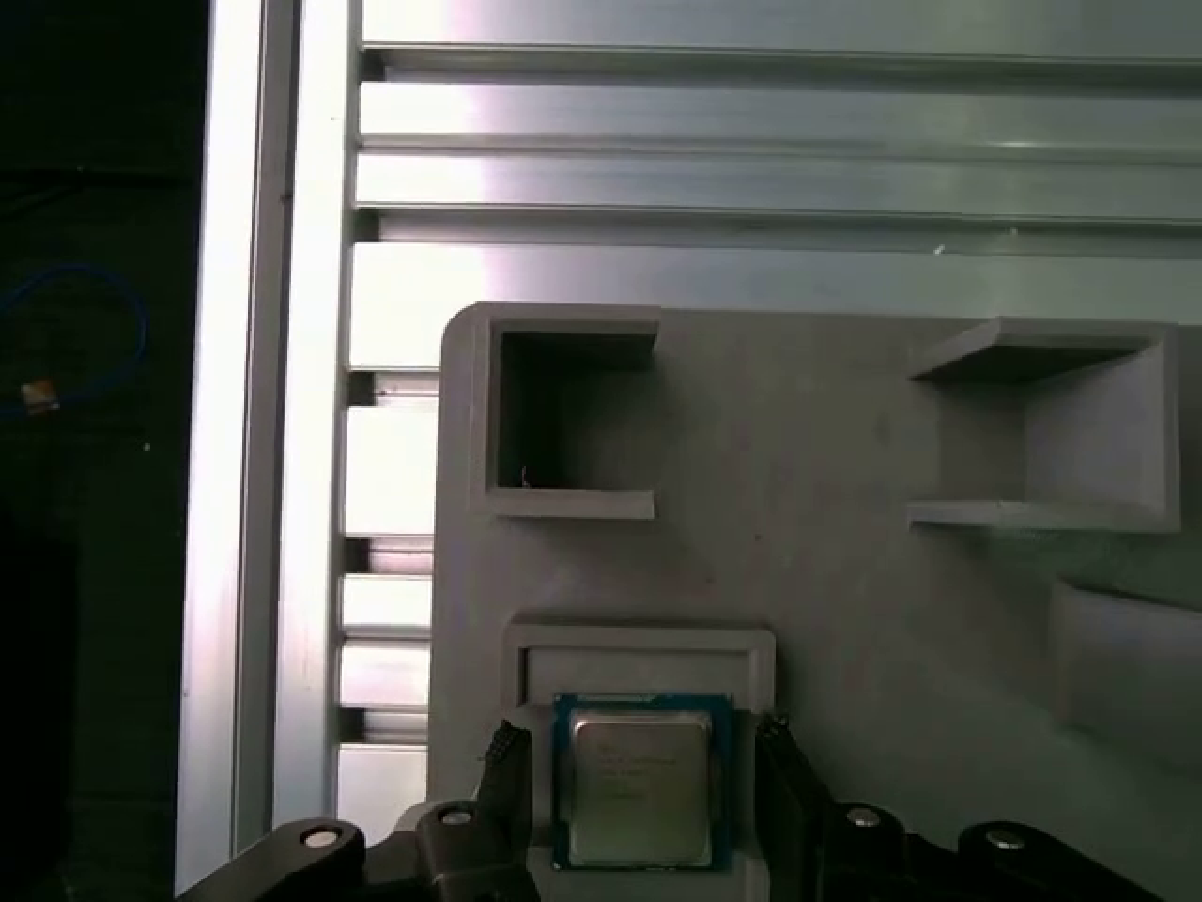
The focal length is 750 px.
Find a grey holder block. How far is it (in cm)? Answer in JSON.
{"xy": [1058, 412], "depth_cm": 15.7}
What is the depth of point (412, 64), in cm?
18.3
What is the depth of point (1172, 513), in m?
0.129
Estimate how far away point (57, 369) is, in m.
1.042
